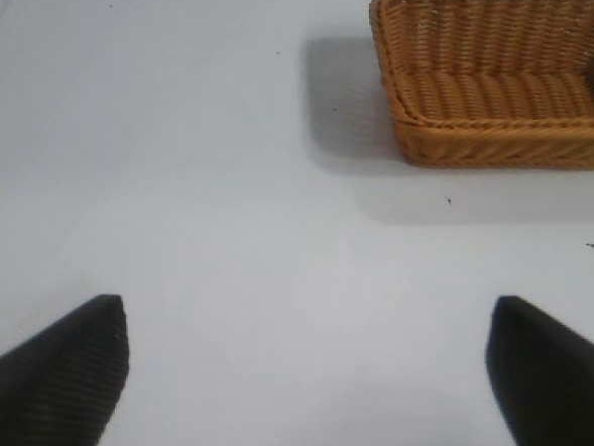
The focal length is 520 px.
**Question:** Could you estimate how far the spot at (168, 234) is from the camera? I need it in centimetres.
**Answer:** Looks like 38.8 centimetres.

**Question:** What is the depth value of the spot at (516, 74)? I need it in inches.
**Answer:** Roughly 19.8 inches.

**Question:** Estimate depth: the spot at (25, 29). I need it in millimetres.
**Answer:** Depth: 512 millimetres.

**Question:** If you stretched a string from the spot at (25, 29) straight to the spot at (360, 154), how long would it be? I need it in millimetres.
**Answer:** It's about 347 millimetres.

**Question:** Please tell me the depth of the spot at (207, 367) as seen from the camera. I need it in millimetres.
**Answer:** Maybe 333 millimetres.

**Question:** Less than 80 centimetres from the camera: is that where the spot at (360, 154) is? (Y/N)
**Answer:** Y.

